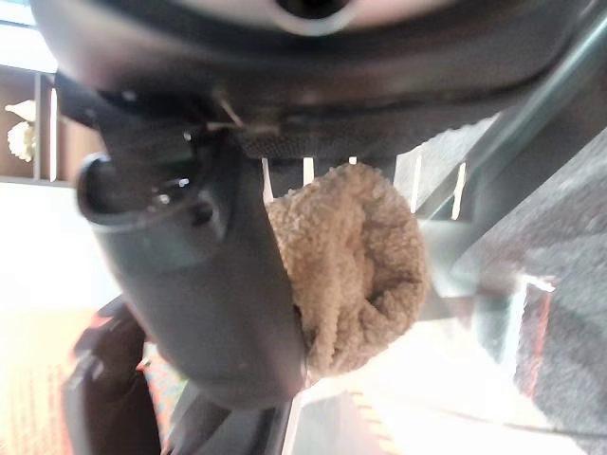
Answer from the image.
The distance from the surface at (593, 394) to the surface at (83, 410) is 0.306 meters.
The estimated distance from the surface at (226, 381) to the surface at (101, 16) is 0.083 meters.
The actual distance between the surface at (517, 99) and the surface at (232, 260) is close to 0.067 meters.
